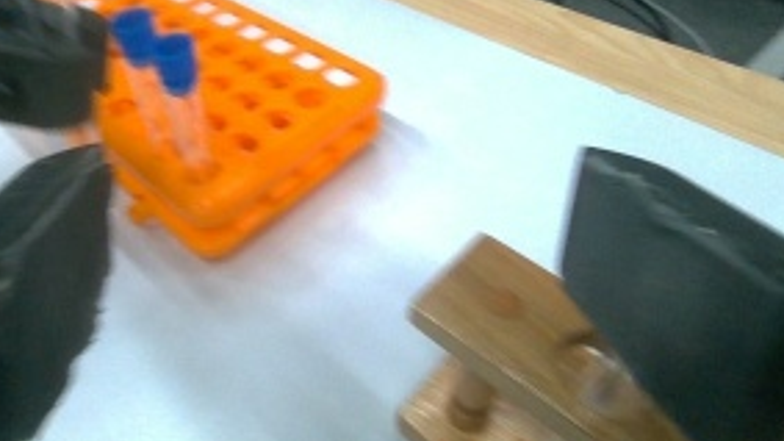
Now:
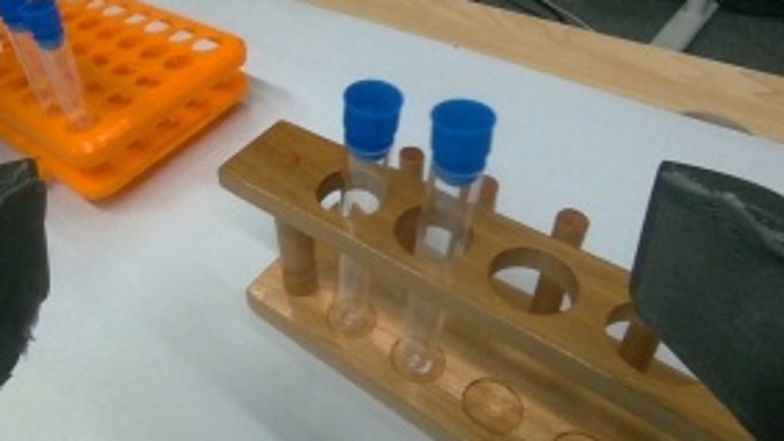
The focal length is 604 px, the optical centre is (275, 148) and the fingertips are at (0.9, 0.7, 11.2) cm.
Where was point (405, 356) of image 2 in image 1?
out of view
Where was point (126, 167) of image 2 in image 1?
[244, 222]
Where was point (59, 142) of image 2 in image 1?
[175, 193]
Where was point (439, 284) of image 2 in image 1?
out of view
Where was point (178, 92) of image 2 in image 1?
[313, 139]
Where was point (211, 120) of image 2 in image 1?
[338, 165]
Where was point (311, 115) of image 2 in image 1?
[447, 162]
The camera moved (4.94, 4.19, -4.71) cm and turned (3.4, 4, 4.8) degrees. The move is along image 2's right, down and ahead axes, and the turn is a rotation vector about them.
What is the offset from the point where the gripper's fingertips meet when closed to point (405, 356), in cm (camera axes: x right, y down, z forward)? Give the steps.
In image 1: out of view, so can't triangulate
Depth by eye ≈ 21.8 cm
Right of the camera = (x - centre x) × depth / focal length = (405 - 275) × 21.8 / 604 = 4.7 cm
Down from the camera = (y - centre y) × depth / focal length = (356 - 148) × 21.8 / 604 = 7.5 cm
Offset = (right, down, depth) - fingertips = (4.7, 7.5, 21.8) - (0.9, 0.7, 11.2) = (3.8, 6.8, 10.6) cm
Between the fingers? no
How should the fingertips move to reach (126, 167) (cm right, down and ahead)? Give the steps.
In image 1: (244, 222)
Lens distortion: small
Without the rotation = (244, 222) rotated by (-3.4, -4, -4.8) degrees = (209, 263)
Disparity in y = 263 - 167 = 96 px
Pixels from centre = 263 - 148 = 115 px
Depth = (focal length × move down - pixels from centre × move ahead) / disparity = (604 × 4.19 - 115 × (-4.71)) / 96 = (2530.76 - (-541.65)) / 96 = 3072.41 / 96 = 32.0 cm
Right of the camera = (x - centre x) × depth / focal length = (126 - 275) × 32.0 / 604 = -7.9 cm
Down from the camera = (y - centre y) × depth / focal length = (167 - 148) × 32.0 / 604 = 1.0 cm
Offset = (right, down, depth) - fingertips = (-7.9, 1.0, 32.0) - (0.9, 0.7, 11.2) = (-8.8, 0.3, 20.8) cm
Between the fingers? no
